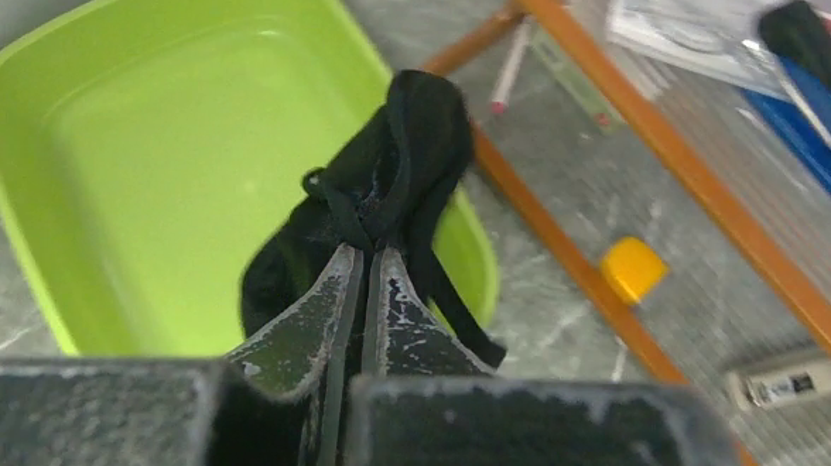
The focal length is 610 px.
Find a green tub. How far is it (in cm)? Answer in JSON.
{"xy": [156, 124], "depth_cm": 51.2}
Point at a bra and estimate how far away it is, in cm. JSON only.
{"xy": [382, 174], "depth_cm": 15.1}
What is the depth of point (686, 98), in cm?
40.7
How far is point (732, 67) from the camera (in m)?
0.40
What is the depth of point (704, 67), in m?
0.40
